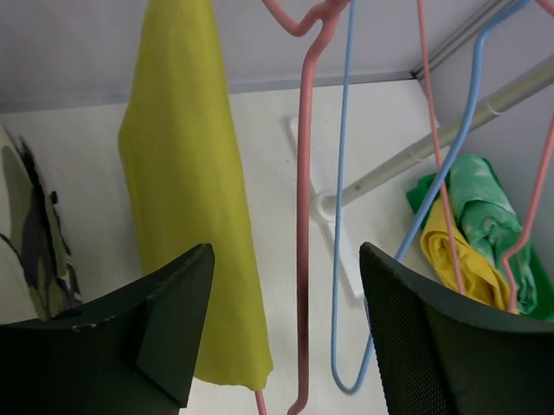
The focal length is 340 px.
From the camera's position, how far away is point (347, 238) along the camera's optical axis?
60.7 cm

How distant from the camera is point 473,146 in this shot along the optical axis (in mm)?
839

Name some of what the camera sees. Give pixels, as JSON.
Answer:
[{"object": "empty pink hanger", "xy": [303, 216]}, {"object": "blue hanger", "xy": [338, 216]}]

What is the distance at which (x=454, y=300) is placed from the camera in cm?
8.3

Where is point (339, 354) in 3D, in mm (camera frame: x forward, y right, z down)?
(554, 96, 241)

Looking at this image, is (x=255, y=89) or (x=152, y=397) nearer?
(x=152, y=397)

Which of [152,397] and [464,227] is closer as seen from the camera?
[152,397]

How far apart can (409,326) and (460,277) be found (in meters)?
0.574

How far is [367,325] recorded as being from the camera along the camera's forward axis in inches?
23.26

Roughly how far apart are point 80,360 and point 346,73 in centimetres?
45.8

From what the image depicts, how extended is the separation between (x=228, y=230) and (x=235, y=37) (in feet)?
1.450

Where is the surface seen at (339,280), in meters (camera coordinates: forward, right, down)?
(0.595, 0.103, 0.128)

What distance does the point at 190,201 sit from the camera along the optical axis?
20.2cm

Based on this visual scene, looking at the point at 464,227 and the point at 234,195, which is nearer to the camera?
the point at 234,195

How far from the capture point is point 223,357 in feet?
0.606

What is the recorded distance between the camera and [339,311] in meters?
0.578

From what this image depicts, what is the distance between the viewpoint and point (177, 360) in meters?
0.103

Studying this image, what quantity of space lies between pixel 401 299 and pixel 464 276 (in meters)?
0.567
